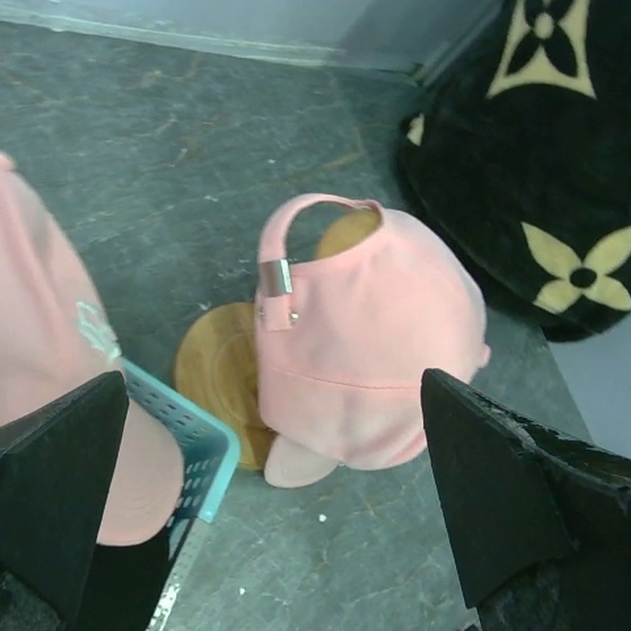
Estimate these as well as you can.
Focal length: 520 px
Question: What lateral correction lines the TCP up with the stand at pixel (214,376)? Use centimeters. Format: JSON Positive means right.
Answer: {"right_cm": -5.2}

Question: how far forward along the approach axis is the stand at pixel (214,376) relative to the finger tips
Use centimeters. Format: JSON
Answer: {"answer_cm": 16.2}

